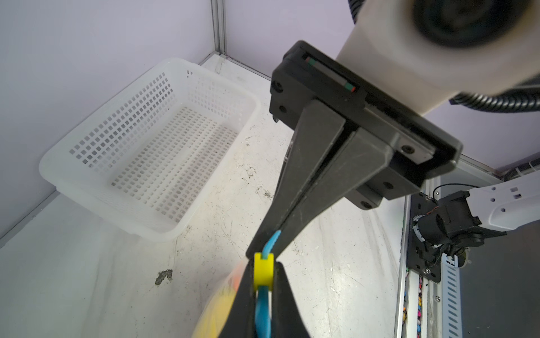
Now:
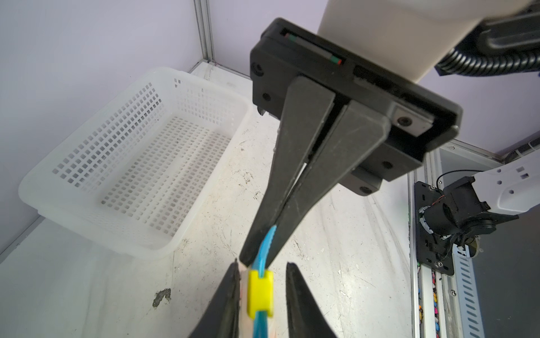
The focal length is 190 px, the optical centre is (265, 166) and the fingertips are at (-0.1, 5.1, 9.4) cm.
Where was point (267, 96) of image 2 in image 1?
[284, 108]
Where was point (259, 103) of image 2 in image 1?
[274, 113]
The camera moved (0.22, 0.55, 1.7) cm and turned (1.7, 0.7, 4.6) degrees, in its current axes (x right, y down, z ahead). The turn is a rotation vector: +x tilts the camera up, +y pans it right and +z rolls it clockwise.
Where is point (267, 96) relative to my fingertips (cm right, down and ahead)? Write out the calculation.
Match in image 1: (284, 108)
Lens distortion: small
Corrected for the turn = (284, 108) rotated by (-1.7, -0.7, -4.6) degrees = (277, 113)
Parallax in y = 113 − 96 = 17 px
Pixels from centre = 113 − 166 = -53 px
Depth = (focal length × move down − pixels from centre × move ahead) / parallax = (190 × 0.55 − (-53) × 1.7) / 17 = (104.5 − (-90.1)) / 17 = 194.6 / 17 = 11.4 cm
Right of the camera ≈ 0.2 cm
Down from the camera ≈ -4.0 cm
Offset = (right, down, depth) − fingertips = (0.2, -4.0, 11.4) − (-0.1, 5.1, 9.4) = (0.3, -9.1, 2.0) cm
Would closing now pinch that exact spot? no
